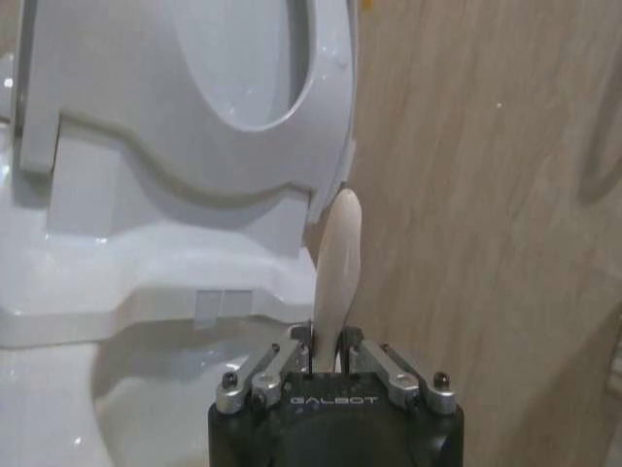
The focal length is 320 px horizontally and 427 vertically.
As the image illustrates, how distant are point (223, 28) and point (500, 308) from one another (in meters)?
0.609

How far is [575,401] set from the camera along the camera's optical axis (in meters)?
0.524

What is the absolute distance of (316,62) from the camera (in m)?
0.436

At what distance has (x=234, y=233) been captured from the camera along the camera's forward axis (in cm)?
41.7

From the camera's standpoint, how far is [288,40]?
0.468 meters

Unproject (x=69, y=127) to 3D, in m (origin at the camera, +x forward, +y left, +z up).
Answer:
(0.289, 0.225, 0.076)

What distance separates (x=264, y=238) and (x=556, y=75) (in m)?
0.577

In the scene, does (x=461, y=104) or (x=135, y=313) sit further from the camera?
(x=461, y=104)

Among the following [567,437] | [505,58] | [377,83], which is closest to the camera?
[567,437]

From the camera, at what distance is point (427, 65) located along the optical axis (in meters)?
0.748

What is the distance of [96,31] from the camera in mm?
277

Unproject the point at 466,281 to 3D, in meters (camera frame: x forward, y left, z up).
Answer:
(0.656, -0.322, -0.069)

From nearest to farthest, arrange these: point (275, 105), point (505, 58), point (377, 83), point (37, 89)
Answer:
point (37, 89)
point (275, 105)
point (505, 58)
point (377, 83)

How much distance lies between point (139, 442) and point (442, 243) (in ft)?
2.030

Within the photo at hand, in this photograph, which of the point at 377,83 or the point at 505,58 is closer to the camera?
the point at 505,58

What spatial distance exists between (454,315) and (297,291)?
1.326 ft

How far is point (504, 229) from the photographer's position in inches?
24.15

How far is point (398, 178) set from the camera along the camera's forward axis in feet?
2.557

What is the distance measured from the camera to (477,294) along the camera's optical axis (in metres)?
0.640

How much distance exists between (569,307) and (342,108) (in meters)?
0.469

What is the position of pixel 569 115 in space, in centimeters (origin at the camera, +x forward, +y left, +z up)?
(55.6, -45.8, 16.4)

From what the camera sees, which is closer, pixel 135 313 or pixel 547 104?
pixel 135 313

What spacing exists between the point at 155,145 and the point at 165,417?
0.209m
